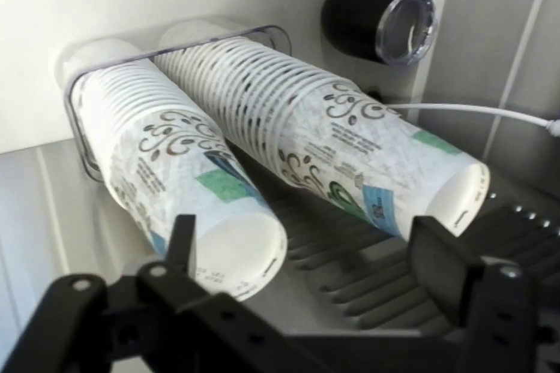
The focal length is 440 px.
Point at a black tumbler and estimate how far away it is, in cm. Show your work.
Position in the image: (376, 22)
Endpoints: (321, 7), (432, 35)
Size in the image = √((432 - 321)² + (35 - 7)²) = 114 px
Physical size ≈ 13.0 cm
Depth = focal length × physical size / size in the image = 440 × 13.0 / 114 = 50.2 cm
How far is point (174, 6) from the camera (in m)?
0.457
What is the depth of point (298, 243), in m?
0.327
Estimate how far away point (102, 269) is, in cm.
31.3
